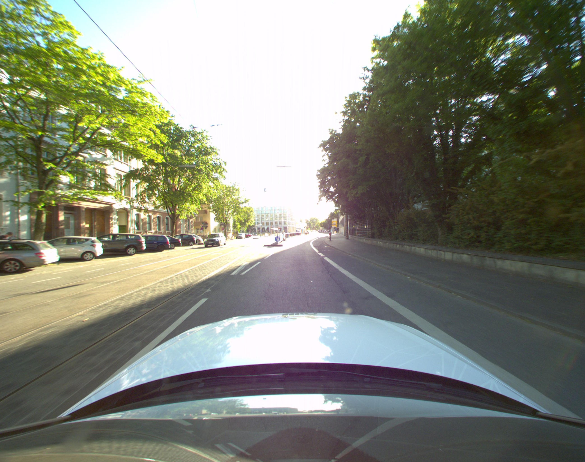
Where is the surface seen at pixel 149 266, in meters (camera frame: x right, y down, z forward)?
(-7.17, 1.78, 10.70)

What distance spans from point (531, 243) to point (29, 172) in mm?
24743

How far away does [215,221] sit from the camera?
188ft

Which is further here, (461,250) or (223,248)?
(223,248)

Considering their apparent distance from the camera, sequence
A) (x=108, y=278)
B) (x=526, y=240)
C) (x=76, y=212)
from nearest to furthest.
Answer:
(x=526, y=240)
(x=108, y=278)
(x=76, y=212)

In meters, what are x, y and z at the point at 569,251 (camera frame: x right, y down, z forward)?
(7.44, 0.60, 5.97)

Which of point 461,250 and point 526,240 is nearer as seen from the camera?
point 526,240

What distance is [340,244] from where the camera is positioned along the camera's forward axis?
22640mm

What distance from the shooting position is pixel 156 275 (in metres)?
8.23

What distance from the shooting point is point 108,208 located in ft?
72.8

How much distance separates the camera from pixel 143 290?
19.5 ft

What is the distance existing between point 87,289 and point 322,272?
24.4 feet

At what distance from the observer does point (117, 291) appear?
599 cm

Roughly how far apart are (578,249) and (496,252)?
1.80 meters

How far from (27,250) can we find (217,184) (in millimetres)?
20937

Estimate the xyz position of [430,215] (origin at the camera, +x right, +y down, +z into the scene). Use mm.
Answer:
(7216, -748, 11747)

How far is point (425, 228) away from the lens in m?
12.7

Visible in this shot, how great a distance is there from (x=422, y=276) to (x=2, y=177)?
79.4 feet

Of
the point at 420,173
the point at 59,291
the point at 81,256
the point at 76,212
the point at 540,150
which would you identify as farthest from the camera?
the point at 76,212

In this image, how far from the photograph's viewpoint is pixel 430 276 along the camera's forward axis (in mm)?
6904

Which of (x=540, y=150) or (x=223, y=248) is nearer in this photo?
(x=540, y=150)

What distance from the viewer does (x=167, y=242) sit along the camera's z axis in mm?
20858

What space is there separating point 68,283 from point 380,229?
814 inches
